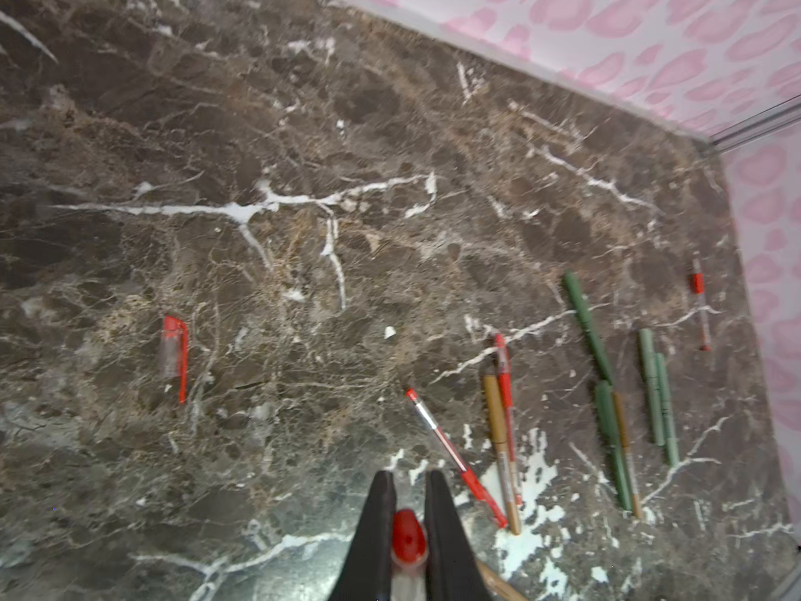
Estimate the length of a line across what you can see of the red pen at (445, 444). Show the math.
Actual size ≈ 15.1 cm
Edges: (406, 391), (505, 527)
Size in the image = √((505 − 406)² + (527 − 391)²) = 168 px
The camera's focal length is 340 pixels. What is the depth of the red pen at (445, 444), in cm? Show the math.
Distance from the camera = focal length × actual size ÷ size in the image = 340 × 15.1 ÷ 168 = 30.6 cm
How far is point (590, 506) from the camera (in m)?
0.375
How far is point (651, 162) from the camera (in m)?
0.541
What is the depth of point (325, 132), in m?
0.292
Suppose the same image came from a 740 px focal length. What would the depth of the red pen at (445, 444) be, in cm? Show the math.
Distance from the camera = focal length × actual size ÷ size in the image = 740 × 15.1 ÷ 168 = 66.5 cm
